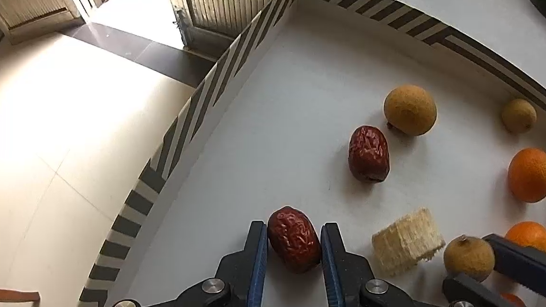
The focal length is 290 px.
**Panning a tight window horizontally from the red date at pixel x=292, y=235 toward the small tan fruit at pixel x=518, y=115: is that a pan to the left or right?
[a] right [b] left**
[a]

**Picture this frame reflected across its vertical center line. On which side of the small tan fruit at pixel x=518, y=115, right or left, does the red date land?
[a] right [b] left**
[a]

